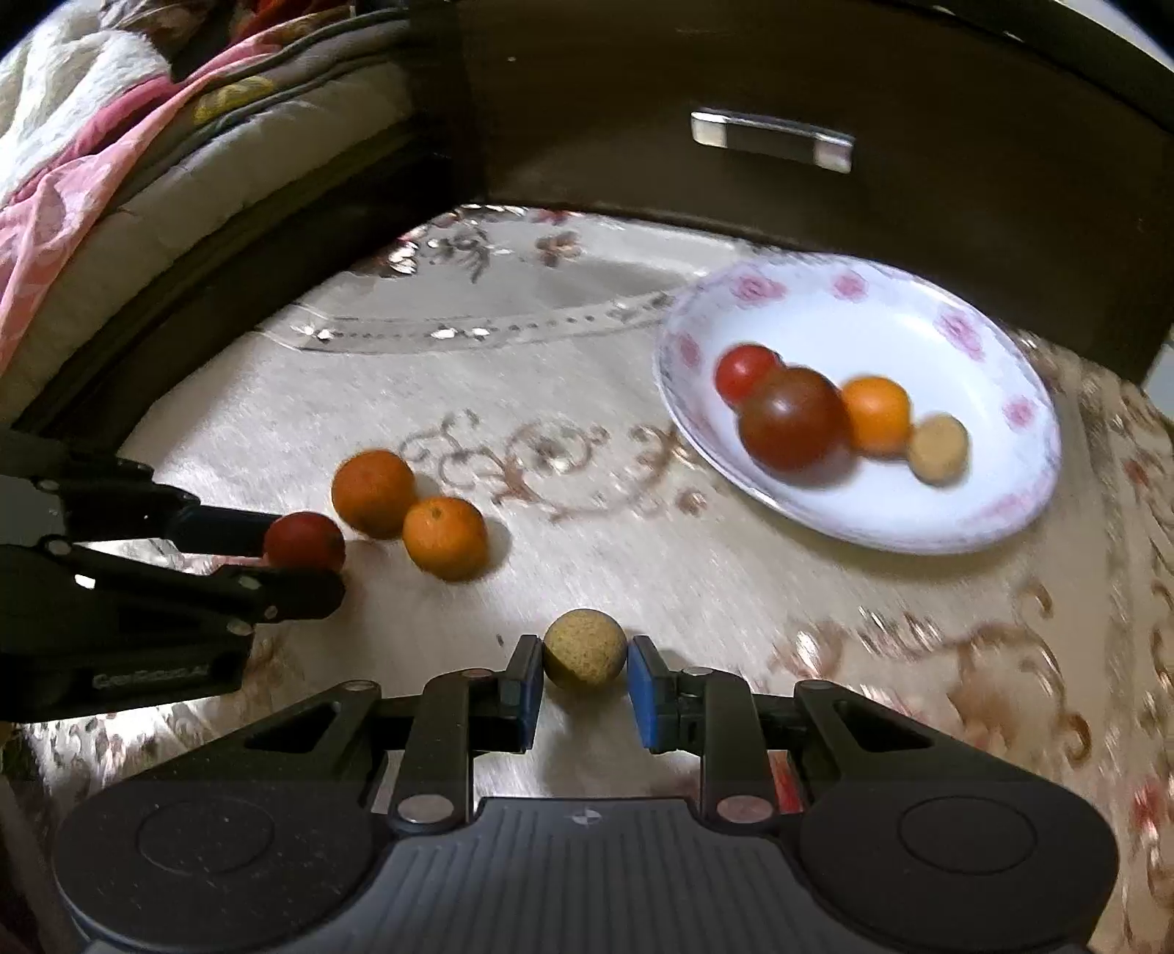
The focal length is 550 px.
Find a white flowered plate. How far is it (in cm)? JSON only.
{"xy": [976, 514], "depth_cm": 16.6}
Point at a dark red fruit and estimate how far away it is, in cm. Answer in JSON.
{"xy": [793, 418], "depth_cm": 17.5}
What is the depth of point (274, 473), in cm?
23.9
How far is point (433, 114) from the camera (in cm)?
32.7
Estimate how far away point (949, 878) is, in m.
0.038
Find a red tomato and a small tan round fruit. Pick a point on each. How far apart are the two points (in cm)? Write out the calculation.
Red tomato: at (745, 370), depth: about 20.5 cm
Small tan round fruit: at (585, 649), depth: about 13.6 cm
Gap in the image plane: about 11.2 cm
Depth gap = 20.5 - 13.6 = 6.9 cm
Distance = sqrt(gap in the image plane^2 + depth gap^2) = sqrt(11.2^2 + 6.9^2) = 13.2 cm
